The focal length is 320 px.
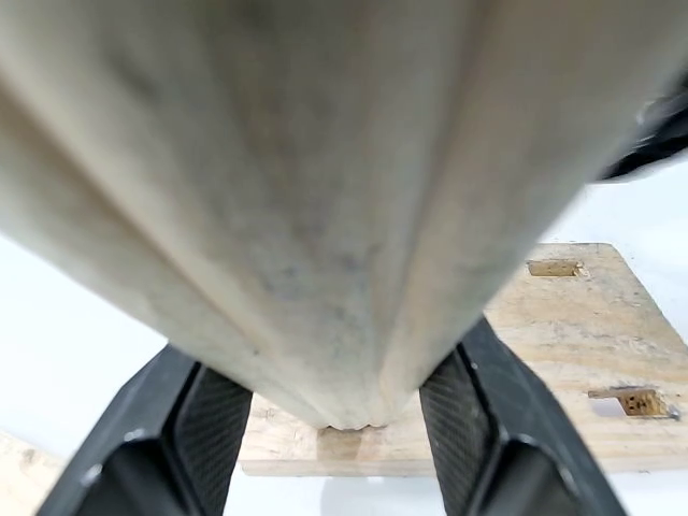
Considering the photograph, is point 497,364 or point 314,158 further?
point 497,364

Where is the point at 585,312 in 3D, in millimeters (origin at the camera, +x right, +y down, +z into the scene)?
(107, 17, 146)

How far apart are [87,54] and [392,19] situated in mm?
27

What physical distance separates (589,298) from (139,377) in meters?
0.177

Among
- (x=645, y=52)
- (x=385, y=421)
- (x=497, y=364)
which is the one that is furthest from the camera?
(x=385, y=421)

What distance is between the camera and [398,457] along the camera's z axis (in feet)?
0.366

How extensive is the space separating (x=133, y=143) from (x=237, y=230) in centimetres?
1.3

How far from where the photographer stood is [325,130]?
32 millimetres

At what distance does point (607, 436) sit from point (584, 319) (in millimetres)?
50

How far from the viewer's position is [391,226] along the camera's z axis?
0.133 feet

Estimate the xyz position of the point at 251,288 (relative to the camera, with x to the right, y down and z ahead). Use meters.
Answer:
(-0.014, 0.002, 0.048)

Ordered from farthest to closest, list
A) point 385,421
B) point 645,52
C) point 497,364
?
point 385,421 → point 497,364 → point 645,52

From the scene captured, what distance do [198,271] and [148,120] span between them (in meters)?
0.020

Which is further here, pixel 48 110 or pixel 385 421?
pixel 385 421

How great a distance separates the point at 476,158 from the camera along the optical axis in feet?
0.116

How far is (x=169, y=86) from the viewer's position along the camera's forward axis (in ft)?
0.098

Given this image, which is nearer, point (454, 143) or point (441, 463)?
point (454, 143)

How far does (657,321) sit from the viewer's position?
0.460ft

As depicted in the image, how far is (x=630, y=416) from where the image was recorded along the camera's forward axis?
0.377 feet

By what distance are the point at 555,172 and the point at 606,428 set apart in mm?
121

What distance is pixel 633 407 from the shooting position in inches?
4.59

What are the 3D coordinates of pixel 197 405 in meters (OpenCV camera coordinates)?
(-0.027, 0.024, 0.060)

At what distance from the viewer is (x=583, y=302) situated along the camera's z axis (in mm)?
150
